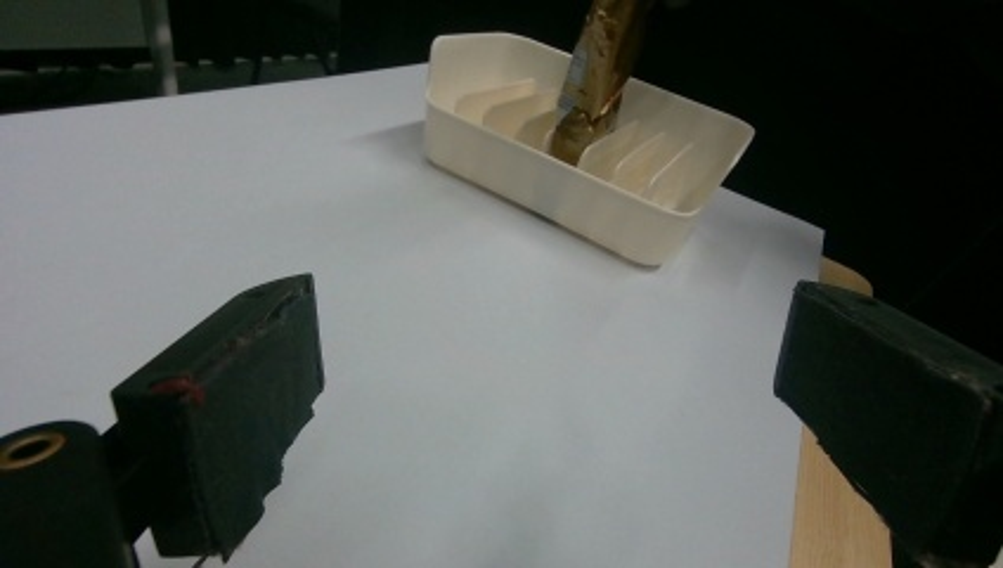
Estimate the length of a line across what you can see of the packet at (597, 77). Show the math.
Real span ≈ 3.8 cm
Opposite edges: (570, 69), (622, 85)
Span in the image = √((622 - 570)² + (85 - 69)²) = 54 px
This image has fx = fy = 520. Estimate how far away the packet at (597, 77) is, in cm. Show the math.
Depth = focal length × real span / span in the image = 520 × 3.8 / 54 = 36.6 cm
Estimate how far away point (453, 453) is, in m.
0.208
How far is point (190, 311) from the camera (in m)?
0.234
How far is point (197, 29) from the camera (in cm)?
205.7
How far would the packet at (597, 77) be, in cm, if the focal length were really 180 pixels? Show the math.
Depth = focal length × real span / span in the image = 180 × 3.8 / 54 = 12.7 cm
